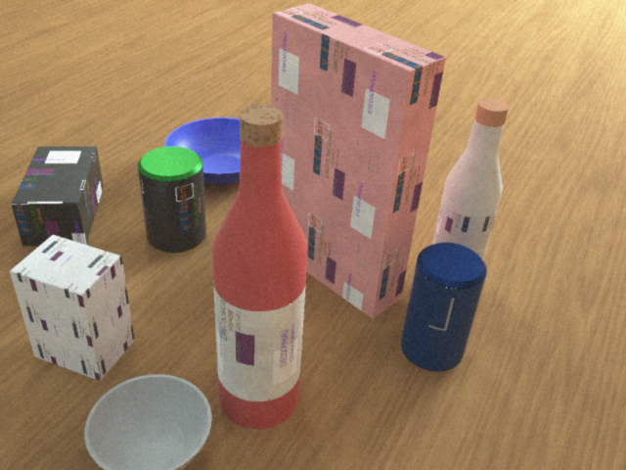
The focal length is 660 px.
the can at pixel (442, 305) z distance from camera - 0.615 m
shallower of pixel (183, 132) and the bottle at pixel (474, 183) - the bottle at pixel (474, 183)
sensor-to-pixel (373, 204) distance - 0.652 m
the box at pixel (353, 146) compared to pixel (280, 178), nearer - pixel (280, 178)
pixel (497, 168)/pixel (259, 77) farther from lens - pixel (259, 77)
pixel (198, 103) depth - 1.118 m
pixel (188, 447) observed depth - 0.579 m
